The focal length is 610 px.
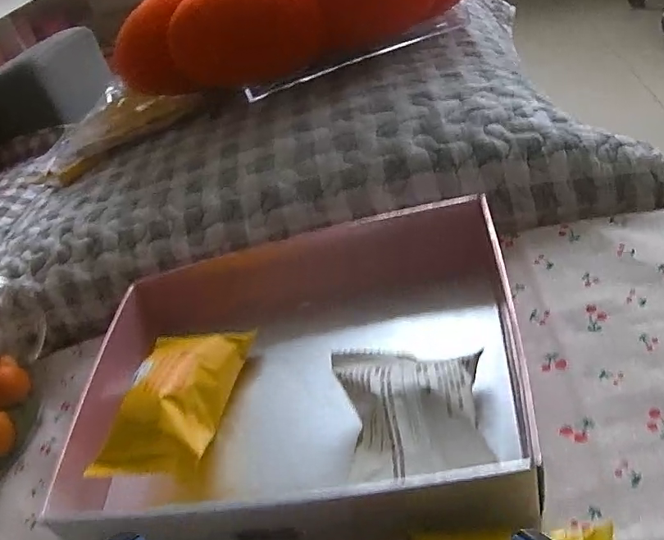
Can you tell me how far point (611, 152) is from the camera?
38.5 centimetres

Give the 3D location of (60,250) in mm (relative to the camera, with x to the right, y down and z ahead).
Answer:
(-226, -23, 478)

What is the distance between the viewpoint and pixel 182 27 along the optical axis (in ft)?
1.595

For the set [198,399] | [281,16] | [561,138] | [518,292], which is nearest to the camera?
[198,399]

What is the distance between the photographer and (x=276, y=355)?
0.379 meters

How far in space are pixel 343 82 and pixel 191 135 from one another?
0.145m

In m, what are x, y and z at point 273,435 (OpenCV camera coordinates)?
(-0.033, 0.091, 0.330)

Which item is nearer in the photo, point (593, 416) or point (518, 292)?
point (593, 416)

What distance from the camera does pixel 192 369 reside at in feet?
1.104

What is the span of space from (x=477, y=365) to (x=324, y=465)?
0.094 m

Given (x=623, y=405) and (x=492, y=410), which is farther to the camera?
(x=492, y=410)

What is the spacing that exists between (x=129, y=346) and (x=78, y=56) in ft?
2.219

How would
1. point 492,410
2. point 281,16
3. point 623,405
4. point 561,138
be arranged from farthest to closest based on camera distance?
point 281,16
point 561,138
point 492,410
point 623,405

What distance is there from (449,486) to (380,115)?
297 millimetres

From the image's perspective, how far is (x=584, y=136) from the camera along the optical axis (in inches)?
15.48

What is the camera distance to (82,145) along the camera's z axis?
1.907 feet

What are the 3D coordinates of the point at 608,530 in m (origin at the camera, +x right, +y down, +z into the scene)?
(0.112, 0.100, 0.210)

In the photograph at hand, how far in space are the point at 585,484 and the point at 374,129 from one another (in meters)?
0.284

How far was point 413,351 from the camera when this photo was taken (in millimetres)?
345

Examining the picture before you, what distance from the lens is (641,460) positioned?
24.4cm

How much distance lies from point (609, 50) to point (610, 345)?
1.400m

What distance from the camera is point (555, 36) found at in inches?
61.56

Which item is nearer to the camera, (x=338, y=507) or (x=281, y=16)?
(x=338, y=507)
